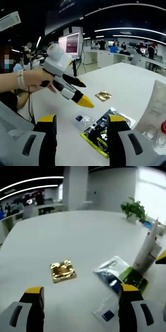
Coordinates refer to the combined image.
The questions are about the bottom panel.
Given the potted plant @ (133, 209) and the black-and-green packet @ (135, 279), return the one closer to the camera. Reply in plain English. Comparing how far the potted plant @ (133, 209) and the black-and-green packet @ (135, 279) are from the camera, the nearer is the black-and-green packet.
camera-to-point at (67, 246) minus camera-to-tall white tube @ (146, 250)? Reply in plain English. The point at (67, 246) is more remote from the camera than the tall white tube @ (146, 250) by 13.8 centimetres.
Find the difference in distance from the camera, the point at (46, 190) versus the silvery sachet @ (110, 271). Reply in plain English. Relative to the camera, the point at (46, 190) is deeper than the silvery sachet @ (110, 271) by 321.7 centimetres.
At what distance from the camera does the gold square sachet @ (63, 271) appear? Reply in plain English. From the look of it, the gold square sachet @ (63, 271) is 20.4 centimetres from the camera.
distance camera the white table @ (72, 232)
Reply in plain English. The camera depth at the white table @ (72, 232) is 39.9 centimetres.
